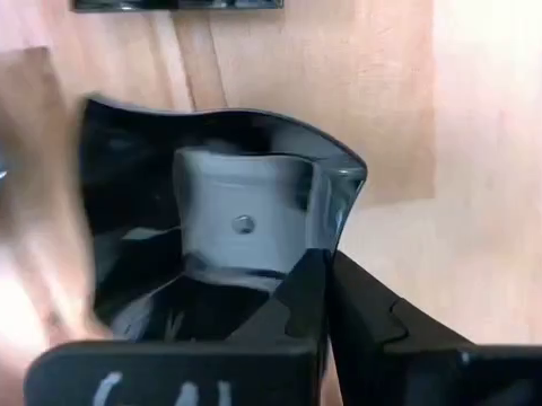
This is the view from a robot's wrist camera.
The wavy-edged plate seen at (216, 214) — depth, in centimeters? approximately 13.9 cm
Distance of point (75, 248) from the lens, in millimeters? approximately 150 mm
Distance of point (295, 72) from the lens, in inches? approximately 5.0 in
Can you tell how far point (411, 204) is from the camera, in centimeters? approximately 14.4 cm
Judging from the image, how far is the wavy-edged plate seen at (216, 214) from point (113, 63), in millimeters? approximately 62 mm
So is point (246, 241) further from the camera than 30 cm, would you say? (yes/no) no
